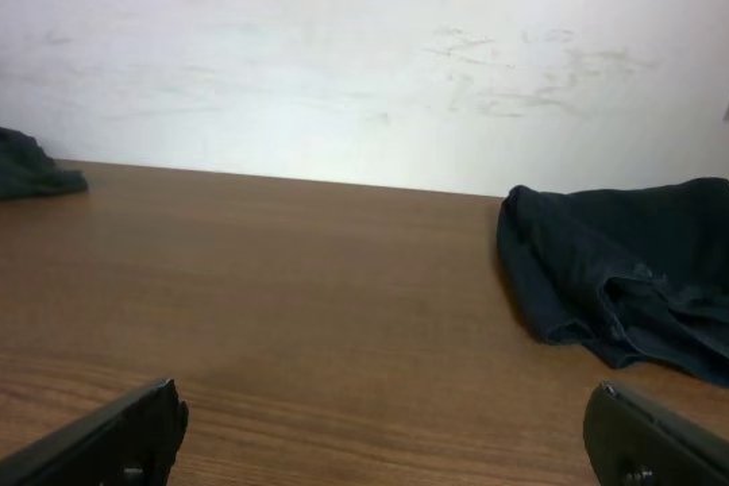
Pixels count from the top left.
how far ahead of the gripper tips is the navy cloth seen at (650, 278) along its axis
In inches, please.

About 9.4 in

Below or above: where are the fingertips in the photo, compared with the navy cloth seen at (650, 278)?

Below

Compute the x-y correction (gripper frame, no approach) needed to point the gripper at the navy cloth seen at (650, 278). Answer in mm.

215 mm right, 103 mm down

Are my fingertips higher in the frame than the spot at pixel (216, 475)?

Yes

